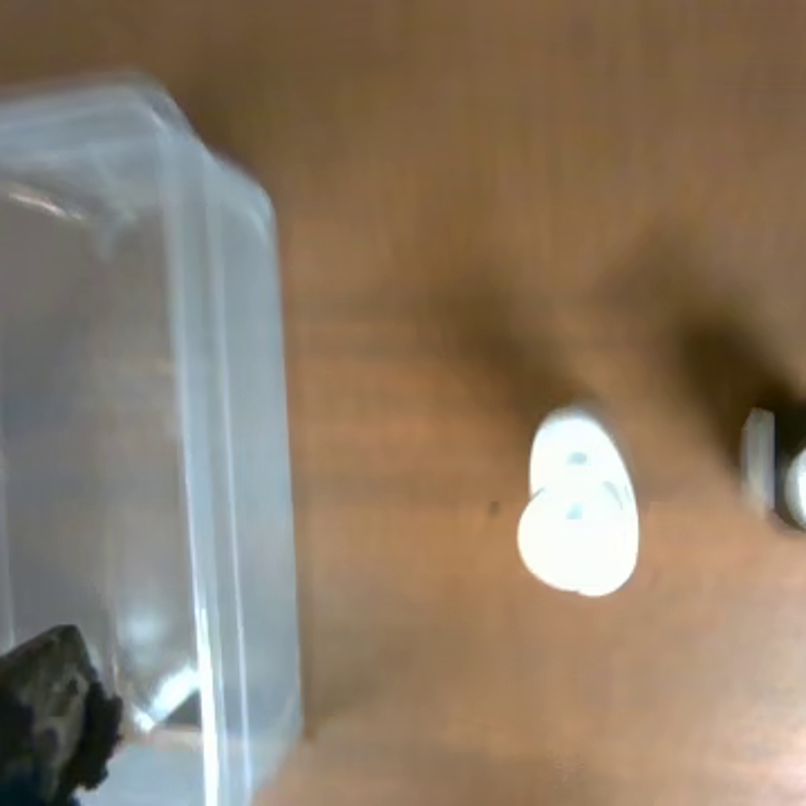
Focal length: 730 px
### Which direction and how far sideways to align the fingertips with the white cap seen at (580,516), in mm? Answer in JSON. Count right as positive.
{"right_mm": 41}

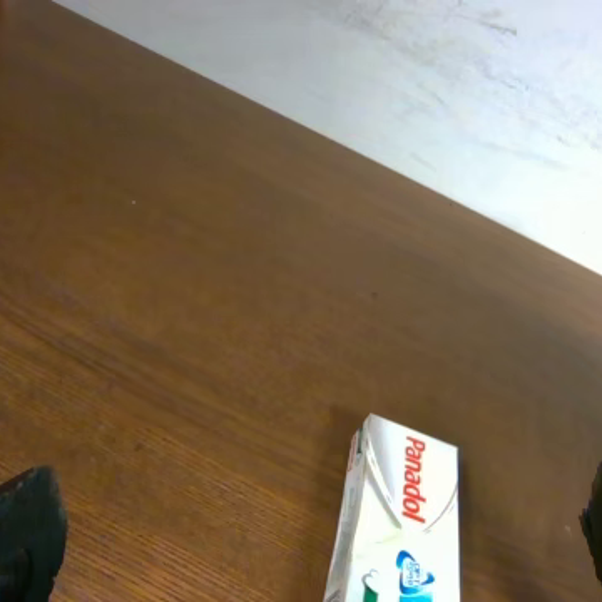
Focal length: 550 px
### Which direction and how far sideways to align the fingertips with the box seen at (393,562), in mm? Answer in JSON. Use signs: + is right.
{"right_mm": 26}

